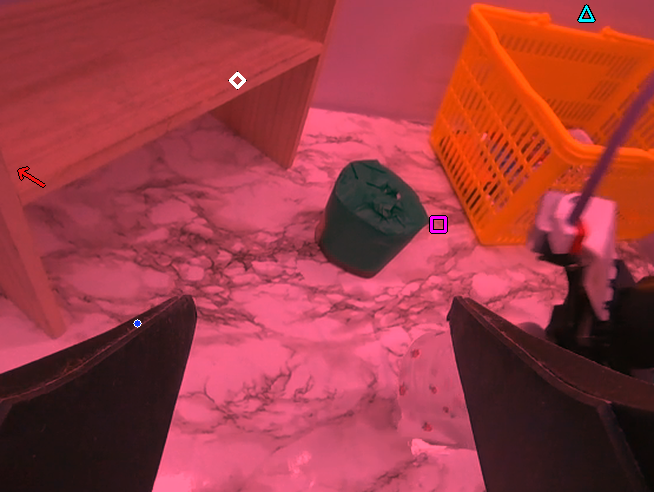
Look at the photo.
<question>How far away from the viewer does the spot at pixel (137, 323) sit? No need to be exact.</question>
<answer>118mm.</answer>
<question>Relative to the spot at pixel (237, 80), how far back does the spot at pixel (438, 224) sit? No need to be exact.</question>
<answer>274mm.</answer>
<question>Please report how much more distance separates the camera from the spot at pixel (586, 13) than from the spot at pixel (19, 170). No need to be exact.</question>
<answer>435mm.</answer>
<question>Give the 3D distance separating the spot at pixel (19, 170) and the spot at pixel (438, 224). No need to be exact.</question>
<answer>568mm.</answer>
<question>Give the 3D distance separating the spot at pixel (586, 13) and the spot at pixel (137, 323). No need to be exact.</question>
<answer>912mm.</answer>
